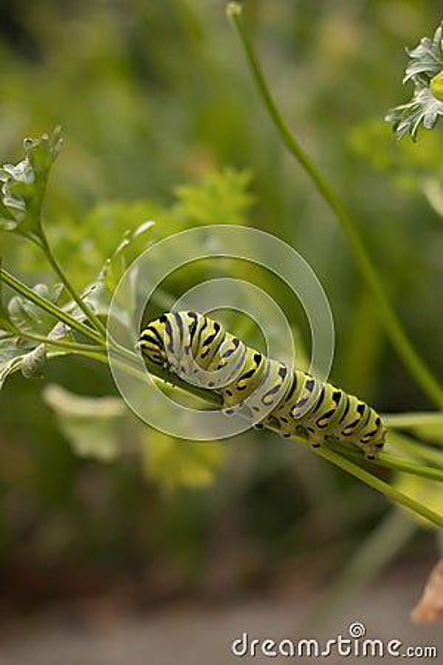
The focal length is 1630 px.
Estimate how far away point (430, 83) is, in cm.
26.0
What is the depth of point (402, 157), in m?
0.36
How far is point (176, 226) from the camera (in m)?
0.34
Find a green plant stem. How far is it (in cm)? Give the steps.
Position in the image: (73, 290)
Edges: (42, 235), (105, 337)
Apparent span = √((105 − 42)² + (337 − 235)²) = 120 px
Actual span ≈ 1.9 cm
Depth = focal length × actual span / apparent span = 1630 × 1.9 / 120 = 25.8 cm
